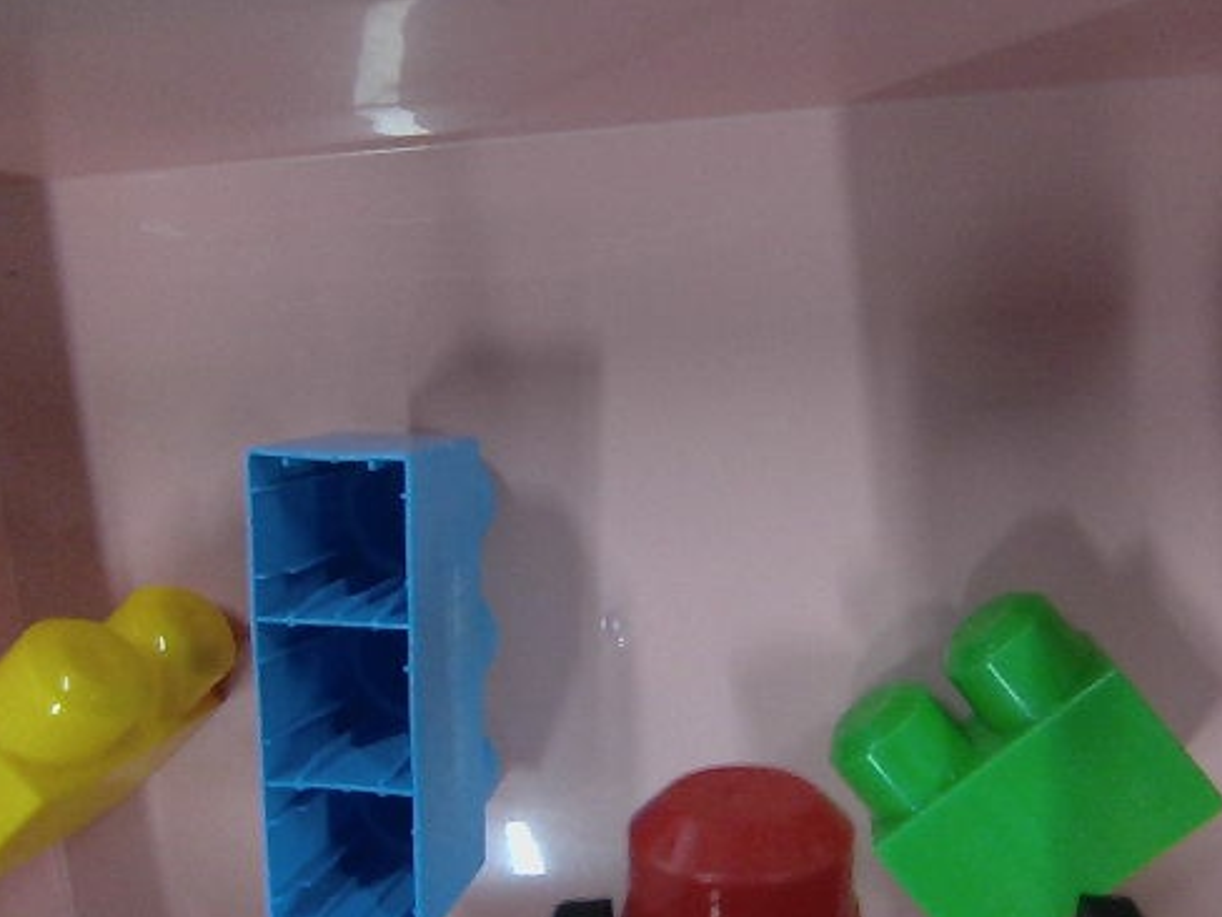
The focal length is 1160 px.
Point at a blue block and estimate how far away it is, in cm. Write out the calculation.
Pixel: (369, 622)
Opposite edges: (259, 692), (482, 688)
Size in pixels = √((482 − 259)² + (692 − 688)²) = 223 px
Actual size ≈ 4.4 cm
Distance = focal length × actual size / size in pixels = 1160 × 4.4 / 223 = 22.9 cm
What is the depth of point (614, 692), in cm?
27.7
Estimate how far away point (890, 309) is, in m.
0.26
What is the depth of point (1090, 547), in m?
0.26
